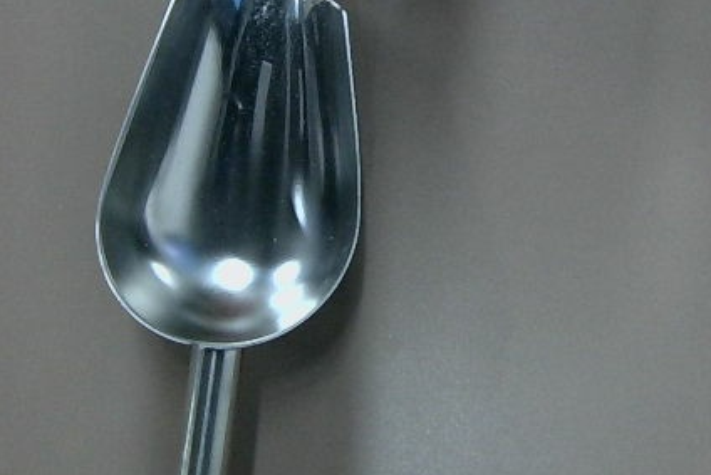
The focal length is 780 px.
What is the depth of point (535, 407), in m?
0.333
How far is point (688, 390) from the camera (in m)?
0.334
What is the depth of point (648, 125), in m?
0.333
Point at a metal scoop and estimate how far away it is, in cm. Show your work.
Position in the image: (228, 212)
Edges: (104, 271), (342, 271)
Size in pixels = 342 - 104 = 238 px
True size ~ 8.6 cm
Depth = focal length * true size / size in pixels = 780 * 8.6 / 238 = 28.2 cm
